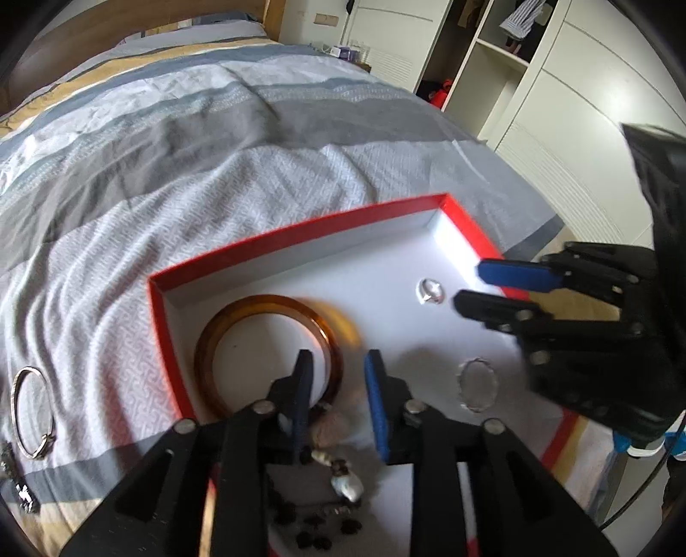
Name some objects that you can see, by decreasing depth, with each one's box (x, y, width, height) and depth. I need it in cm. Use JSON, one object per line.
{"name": "silver ring", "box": [416, 278, 29, 26], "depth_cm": 17.8}
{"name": "red and white box", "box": [149, 194, 422, 363], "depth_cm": 17.6}
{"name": "silver ring", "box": [456, 357, 43, 56], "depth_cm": 14.8}
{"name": "brown bangle", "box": [194, 294, 149, 129], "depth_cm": 12.2}

